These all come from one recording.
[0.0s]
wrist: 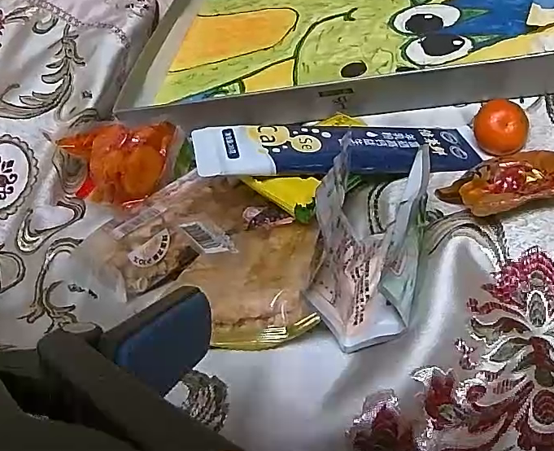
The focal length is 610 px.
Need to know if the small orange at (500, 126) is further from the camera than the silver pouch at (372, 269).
Yep.
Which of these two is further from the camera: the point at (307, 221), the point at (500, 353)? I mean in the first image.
The point at (307, 221).
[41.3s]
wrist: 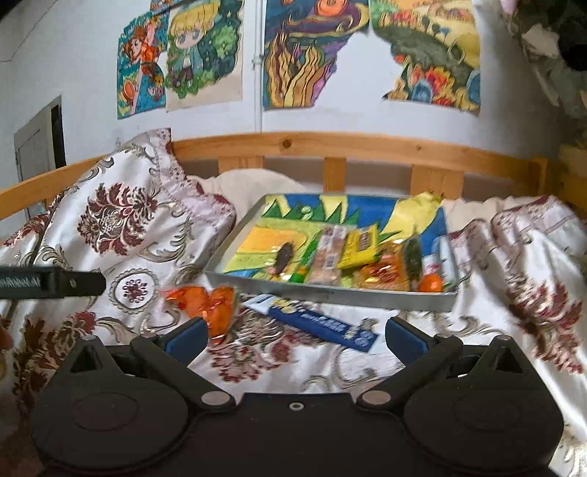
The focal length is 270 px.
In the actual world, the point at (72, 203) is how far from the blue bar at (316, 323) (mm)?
Roughly 449 mm.
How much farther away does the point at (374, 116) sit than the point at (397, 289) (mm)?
Roughly 234 mm.
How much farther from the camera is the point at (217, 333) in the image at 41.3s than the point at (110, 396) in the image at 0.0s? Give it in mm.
218 mm.
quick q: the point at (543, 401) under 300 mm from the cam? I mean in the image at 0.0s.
Yep.
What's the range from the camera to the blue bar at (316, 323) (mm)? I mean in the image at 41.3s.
Roughly 304 mm.
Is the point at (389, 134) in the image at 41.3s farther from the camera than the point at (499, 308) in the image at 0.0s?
Yep.
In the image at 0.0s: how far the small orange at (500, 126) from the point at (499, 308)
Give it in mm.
Roughly 145 mm.
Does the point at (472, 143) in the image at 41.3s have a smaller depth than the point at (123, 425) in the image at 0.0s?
Nope.
